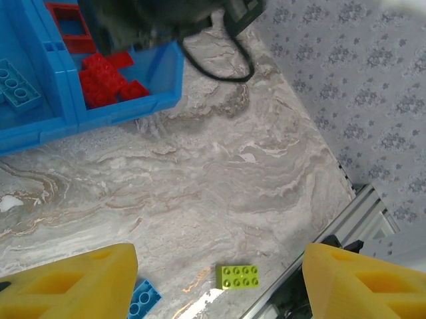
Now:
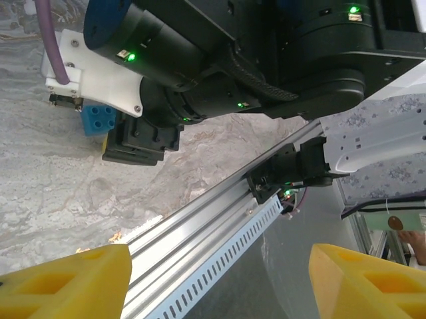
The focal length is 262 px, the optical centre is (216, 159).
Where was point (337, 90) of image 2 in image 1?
moved
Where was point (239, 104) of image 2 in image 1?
moved
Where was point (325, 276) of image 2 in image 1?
on the gripper
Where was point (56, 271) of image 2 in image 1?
on the gripper
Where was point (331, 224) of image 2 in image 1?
out of view
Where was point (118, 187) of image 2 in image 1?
out of view
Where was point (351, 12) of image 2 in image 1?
moved
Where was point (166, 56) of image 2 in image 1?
moved
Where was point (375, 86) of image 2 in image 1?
moved
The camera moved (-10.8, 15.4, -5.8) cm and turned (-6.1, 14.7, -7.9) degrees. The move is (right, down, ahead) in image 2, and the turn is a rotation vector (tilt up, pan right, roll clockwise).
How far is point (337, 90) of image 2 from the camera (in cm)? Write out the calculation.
Same point in image 1: it moved, so can't triangulate
Depth by eye ~ 13.3 cm
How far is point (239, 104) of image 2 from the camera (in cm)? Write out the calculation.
Same point in image 1: it moved, so can't triangulate
Depth by eye ~ 18.0 cm
